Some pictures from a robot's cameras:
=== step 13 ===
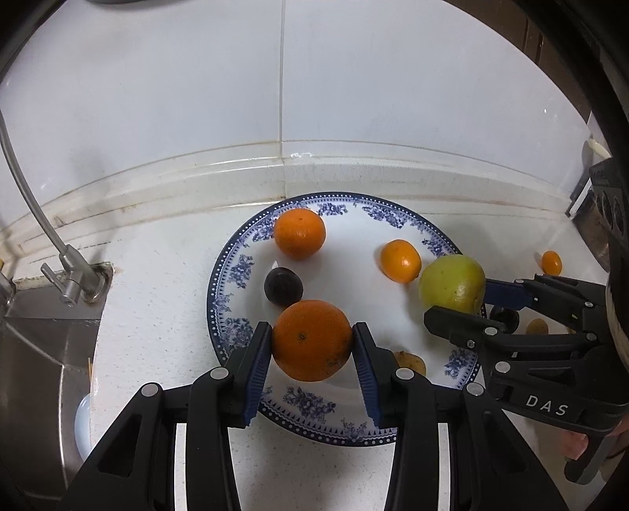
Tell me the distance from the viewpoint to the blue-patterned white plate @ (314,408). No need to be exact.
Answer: around 12 cm
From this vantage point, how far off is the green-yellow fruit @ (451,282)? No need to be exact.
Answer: around 14 cm
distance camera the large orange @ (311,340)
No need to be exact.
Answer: around 10 cm
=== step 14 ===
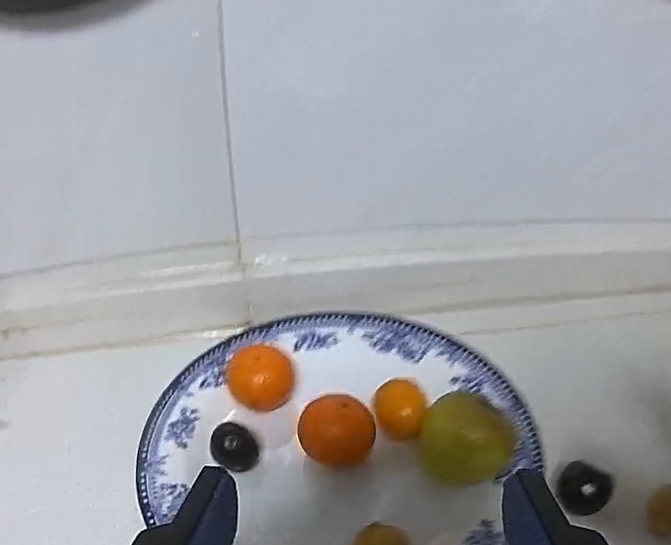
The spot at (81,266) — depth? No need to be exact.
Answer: around 35 cm
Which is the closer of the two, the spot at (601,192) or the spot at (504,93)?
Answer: the spot at (504,93)
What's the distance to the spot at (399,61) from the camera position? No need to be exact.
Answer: around 31 cm
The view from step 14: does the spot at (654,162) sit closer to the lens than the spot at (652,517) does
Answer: no
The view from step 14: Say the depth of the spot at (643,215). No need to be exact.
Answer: around 40 cm
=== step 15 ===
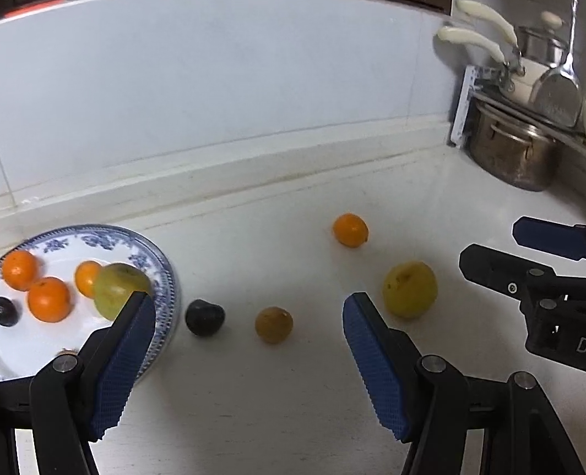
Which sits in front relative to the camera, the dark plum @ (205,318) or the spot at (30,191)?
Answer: the dark plum @ (205,318)
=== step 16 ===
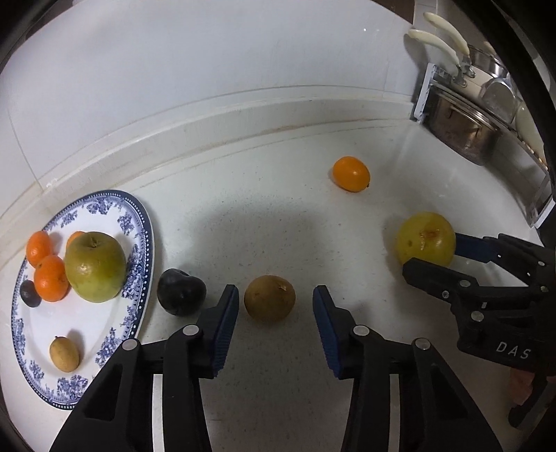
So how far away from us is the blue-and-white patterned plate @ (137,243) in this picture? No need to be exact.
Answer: around 14 cm
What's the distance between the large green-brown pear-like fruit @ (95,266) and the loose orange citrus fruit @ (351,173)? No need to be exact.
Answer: around 21 cm
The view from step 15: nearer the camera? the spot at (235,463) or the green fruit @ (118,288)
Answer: the spot at (235,463)
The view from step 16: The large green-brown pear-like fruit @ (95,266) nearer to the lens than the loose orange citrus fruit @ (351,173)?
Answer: yes
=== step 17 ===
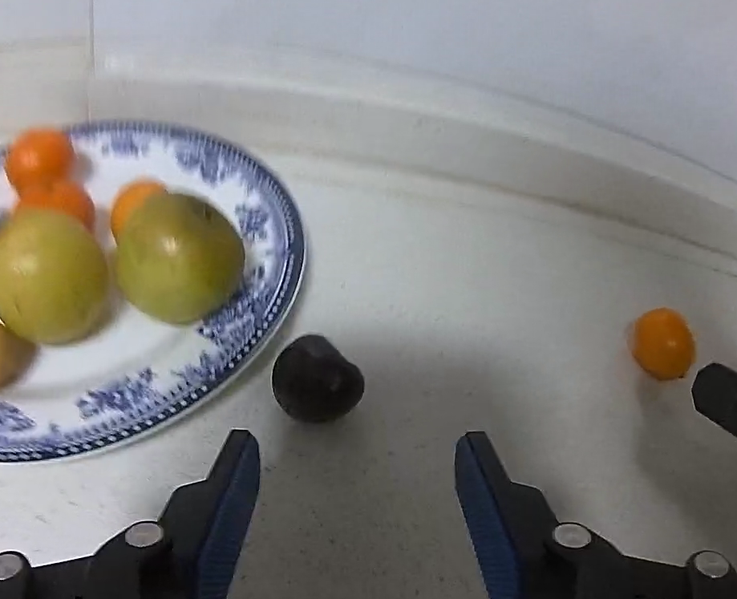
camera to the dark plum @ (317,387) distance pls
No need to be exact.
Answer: around 16 cm
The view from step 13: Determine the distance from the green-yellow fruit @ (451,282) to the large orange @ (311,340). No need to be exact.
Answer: around 10 cm
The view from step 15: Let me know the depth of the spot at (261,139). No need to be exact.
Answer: around 41 cm
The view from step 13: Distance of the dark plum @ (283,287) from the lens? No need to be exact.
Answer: around 16 cm
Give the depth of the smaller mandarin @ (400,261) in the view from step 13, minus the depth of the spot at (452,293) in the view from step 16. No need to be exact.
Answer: 9 cm
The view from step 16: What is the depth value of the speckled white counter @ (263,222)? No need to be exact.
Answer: around 17 cm
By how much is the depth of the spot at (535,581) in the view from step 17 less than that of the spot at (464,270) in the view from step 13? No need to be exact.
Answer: 7 cm
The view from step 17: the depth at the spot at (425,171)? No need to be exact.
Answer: around 31 cm
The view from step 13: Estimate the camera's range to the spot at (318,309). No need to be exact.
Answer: around 11 cm
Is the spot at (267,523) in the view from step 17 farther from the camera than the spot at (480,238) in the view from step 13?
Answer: no
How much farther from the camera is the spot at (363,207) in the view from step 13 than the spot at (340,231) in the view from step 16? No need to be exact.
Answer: 7 cm
